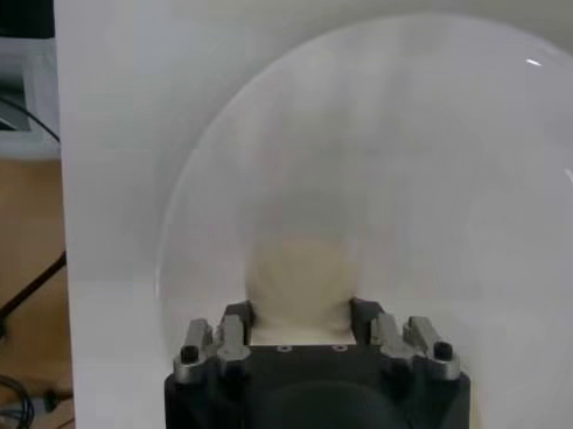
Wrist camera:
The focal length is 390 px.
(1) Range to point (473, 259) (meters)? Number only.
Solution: 0.246
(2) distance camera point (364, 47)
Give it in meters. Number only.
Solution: 0.218
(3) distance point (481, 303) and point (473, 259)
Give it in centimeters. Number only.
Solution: 3.0
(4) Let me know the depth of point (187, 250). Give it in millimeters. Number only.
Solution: 227
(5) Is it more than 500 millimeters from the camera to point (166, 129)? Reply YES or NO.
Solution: NO.
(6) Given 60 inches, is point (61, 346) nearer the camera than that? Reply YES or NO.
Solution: YES.
